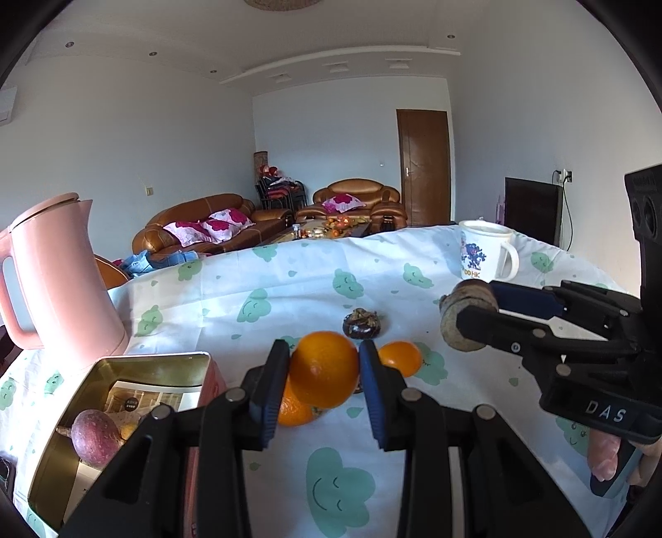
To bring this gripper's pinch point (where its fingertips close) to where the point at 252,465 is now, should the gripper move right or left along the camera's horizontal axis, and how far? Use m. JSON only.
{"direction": "left", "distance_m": 0.051}

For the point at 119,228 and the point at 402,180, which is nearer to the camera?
the point at 119,228

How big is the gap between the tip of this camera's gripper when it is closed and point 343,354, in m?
0.019

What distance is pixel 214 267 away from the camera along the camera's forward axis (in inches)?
15.17

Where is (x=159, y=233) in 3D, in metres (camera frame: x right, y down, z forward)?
(-1.613, -0.488, 2.066)

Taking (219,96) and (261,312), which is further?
(219,96)

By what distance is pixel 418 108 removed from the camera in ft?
10.874

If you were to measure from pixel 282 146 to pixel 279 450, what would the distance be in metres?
4.776

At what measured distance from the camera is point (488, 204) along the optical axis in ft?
8.668

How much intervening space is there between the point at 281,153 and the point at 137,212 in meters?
2.875

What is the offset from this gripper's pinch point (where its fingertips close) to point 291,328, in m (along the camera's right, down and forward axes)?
(-0.040, 0.021, 0.175)

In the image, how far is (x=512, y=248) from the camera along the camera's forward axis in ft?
1.014

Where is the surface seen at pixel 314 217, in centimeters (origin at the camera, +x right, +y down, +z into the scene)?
(-13.0, -92.3, 346.3)

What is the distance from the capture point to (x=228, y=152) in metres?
3.483

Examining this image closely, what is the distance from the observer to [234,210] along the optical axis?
301.4 cm

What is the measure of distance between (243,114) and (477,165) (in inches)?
155.76

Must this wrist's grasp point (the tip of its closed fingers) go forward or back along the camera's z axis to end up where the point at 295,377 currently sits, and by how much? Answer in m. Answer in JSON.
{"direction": "back", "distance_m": 0.019}

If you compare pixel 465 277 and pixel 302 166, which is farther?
pixel 302 166

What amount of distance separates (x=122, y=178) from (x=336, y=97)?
3562mm

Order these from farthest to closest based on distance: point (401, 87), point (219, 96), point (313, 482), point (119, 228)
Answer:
point (401, 87) → point (219, 96) → point (119, 228) → point (313, 482)

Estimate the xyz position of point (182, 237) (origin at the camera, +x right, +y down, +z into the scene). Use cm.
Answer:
(-134.2, -43.3, 210.5)

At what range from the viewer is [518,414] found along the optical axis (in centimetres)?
14.5

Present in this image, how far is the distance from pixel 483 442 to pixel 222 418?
78mm

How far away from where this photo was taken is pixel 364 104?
3489 mm

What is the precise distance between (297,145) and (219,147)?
4.657ft

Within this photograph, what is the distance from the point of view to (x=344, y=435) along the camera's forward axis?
16.6 cm

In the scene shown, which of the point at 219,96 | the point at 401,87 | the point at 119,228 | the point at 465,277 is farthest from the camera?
the point at 401,87
